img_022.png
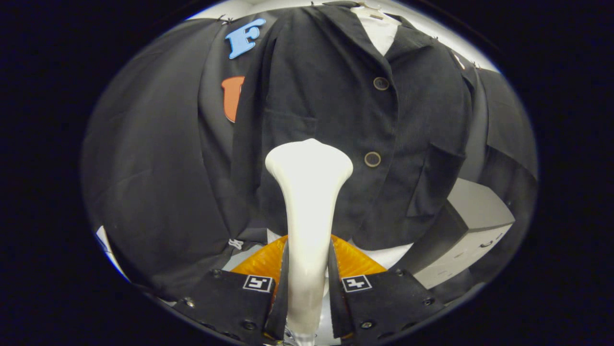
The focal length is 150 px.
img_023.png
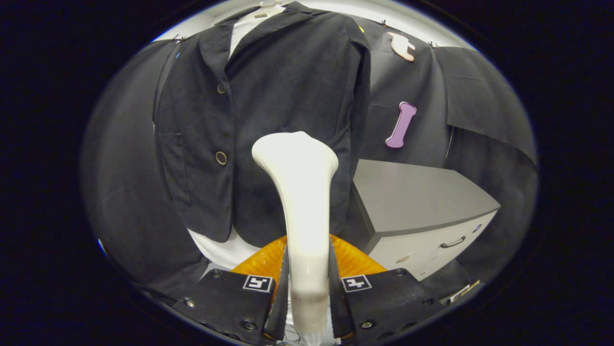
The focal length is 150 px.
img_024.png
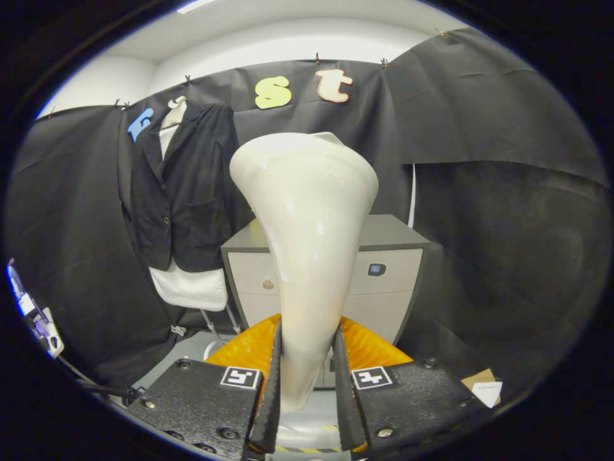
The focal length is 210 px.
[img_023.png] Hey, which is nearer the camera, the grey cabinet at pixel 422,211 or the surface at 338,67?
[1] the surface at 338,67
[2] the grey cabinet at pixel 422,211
1
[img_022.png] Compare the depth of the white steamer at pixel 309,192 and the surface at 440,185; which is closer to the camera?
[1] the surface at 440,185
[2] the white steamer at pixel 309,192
2
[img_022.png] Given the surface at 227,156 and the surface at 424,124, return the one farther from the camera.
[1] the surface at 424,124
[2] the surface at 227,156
2
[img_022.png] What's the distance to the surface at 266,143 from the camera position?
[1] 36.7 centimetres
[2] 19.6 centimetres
2
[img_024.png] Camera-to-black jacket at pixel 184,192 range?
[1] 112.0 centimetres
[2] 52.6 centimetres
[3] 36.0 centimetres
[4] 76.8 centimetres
2
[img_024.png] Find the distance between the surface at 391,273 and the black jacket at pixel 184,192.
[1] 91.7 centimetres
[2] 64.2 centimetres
2
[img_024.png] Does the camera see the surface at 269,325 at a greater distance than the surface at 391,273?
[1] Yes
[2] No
2
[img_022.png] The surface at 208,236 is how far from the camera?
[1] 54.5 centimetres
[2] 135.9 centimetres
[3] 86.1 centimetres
3
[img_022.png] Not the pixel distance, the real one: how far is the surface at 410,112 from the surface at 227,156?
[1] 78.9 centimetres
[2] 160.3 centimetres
1
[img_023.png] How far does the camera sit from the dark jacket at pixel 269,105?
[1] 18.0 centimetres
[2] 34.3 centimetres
1
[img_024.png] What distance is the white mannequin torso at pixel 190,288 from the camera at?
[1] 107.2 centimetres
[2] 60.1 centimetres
2
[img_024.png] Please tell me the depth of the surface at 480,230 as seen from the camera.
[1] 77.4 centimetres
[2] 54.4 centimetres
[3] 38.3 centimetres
2
